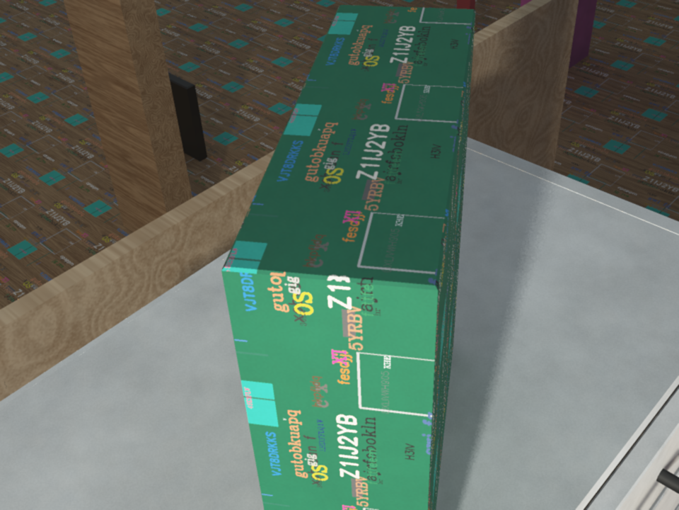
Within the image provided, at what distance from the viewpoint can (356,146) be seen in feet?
0.84

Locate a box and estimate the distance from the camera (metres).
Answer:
(357, 266), 0.211 metres

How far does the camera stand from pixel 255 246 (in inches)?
8.63

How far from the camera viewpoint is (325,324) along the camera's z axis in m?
0.22

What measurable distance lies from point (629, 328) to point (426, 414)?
262 millimetres

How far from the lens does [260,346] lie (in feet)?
0.75

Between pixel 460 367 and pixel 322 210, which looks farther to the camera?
pixel 460 367

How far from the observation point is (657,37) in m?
3.33

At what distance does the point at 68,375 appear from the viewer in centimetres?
44.9

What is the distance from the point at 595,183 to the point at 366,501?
2.45 meters

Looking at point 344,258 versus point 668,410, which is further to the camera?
point 668,410

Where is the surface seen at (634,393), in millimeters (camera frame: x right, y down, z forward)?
(153, 71, 422)

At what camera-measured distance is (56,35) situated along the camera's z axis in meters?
3.58

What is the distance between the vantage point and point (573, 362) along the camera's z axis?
0.44 metres

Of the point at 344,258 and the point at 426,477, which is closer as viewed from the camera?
the point at 344,258

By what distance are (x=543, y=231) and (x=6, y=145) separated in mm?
2728

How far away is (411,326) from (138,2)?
6.068 ft

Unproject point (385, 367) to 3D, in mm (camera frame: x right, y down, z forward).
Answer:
(13, 31, 225)
